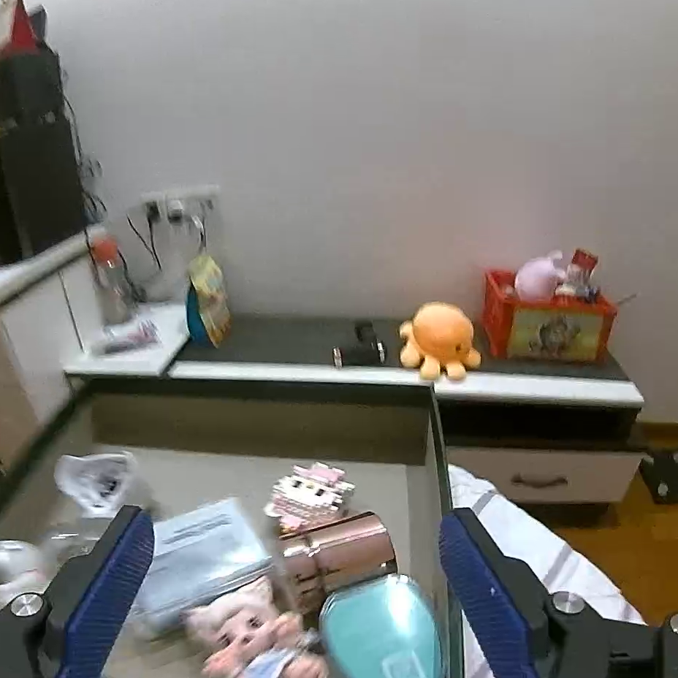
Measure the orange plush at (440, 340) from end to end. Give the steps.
Real size: about 15.9 cm
Edges: (440, 302), (440, 373)
Size in the image = 373 - 302 = 71 px
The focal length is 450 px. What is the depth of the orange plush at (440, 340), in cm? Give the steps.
Depth = focal length * real size / size in the image = 450 * 15.9 / 71 = 100.8 cm
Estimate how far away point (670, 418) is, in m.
1.21
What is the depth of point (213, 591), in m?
0.21
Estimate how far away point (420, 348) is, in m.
0.98
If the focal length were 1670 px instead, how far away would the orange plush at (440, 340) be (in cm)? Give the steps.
Depth = focal length * real size / size in the image = 1670 * 15.9 / 71 = 374.0 cm
